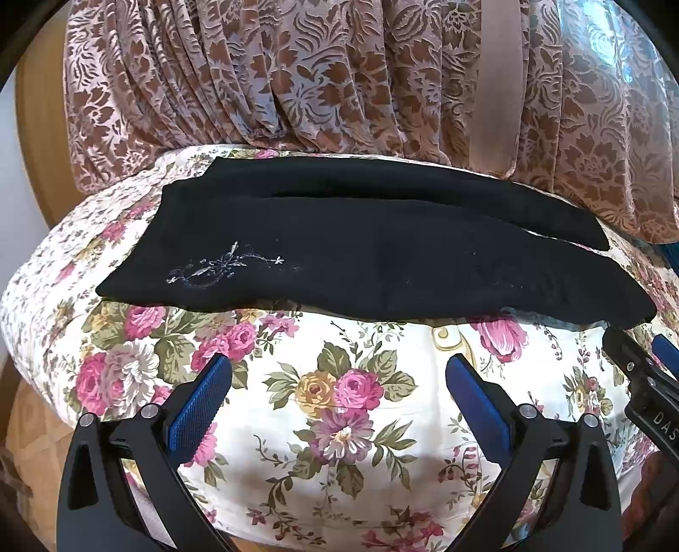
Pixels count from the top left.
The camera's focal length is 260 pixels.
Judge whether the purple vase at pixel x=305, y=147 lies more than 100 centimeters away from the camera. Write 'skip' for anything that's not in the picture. skip
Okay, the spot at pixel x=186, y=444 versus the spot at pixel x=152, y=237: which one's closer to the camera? spot at pixel x=186, y=444
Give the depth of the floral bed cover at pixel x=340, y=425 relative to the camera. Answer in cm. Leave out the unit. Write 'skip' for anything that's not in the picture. 15.6
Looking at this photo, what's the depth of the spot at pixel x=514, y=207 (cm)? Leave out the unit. 33.8
